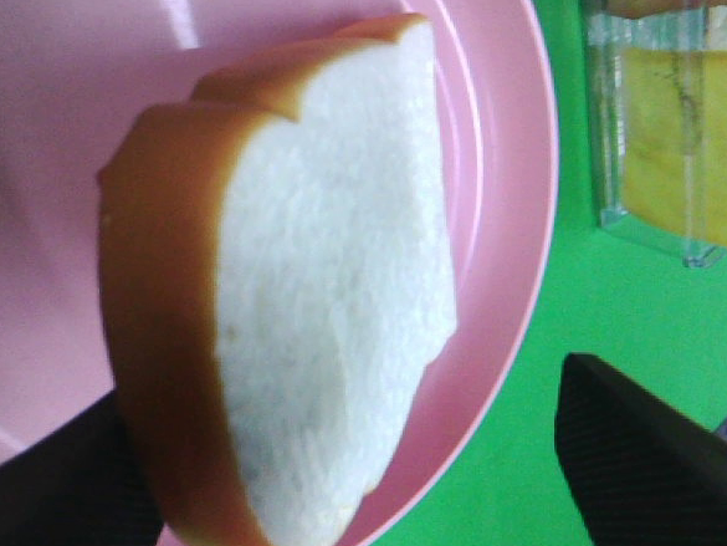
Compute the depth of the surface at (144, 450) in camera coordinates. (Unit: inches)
Roughly 3.5in from the viewpoint.
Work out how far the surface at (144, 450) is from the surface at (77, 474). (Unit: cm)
I'd say 1.0cm.
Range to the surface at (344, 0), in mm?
Around 173mm.
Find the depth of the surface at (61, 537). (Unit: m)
That's 0.077m.
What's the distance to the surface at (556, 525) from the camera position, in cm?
It's 35.6cm away.
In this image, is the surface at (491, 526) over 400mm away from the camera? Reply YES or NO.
NO
